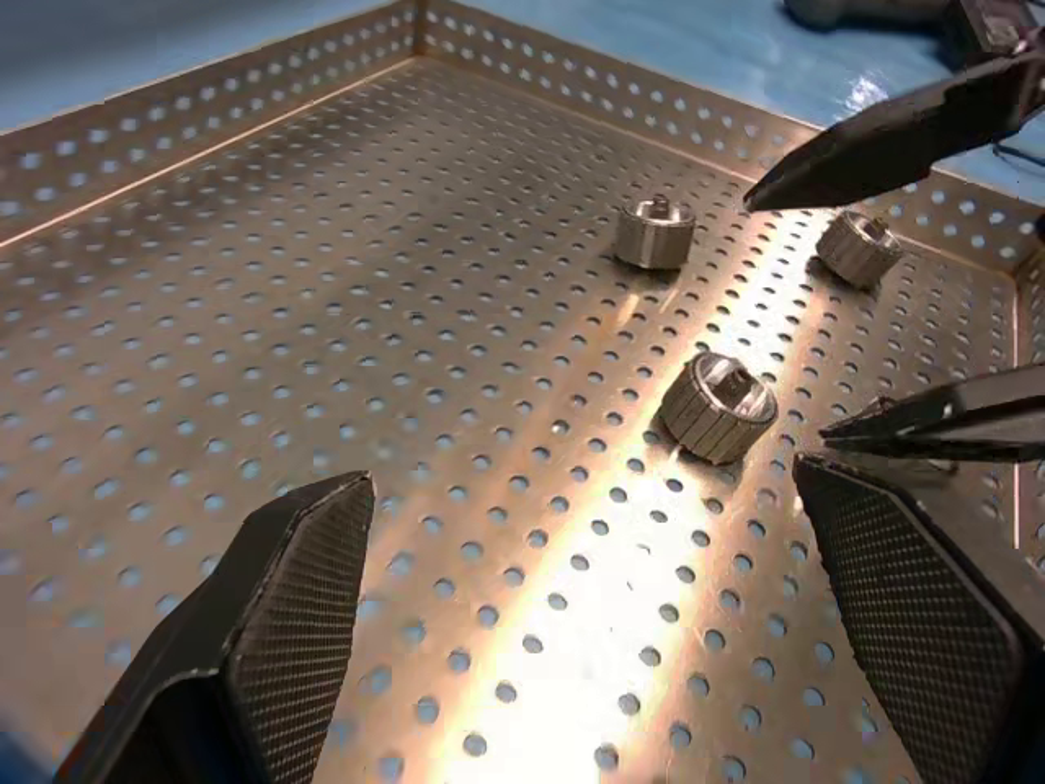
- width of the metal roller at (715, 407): 35 millimetres
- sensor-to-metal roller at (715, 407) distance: 222 millimetres
